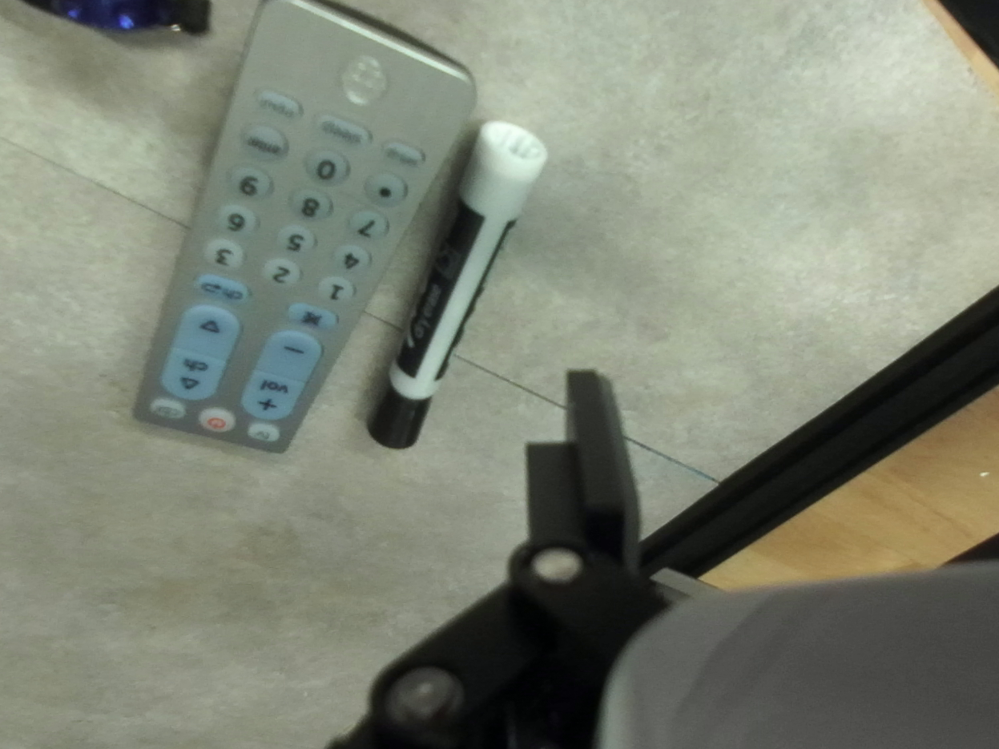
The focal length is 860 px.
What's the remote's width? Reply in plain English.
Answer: Maybe 4.8 cm.
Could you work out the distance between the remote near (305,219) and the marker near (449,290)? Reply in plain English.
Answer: Approximately 4.8 cm.
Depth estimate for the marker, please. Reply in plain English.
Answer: Depth: 24.5 cm.
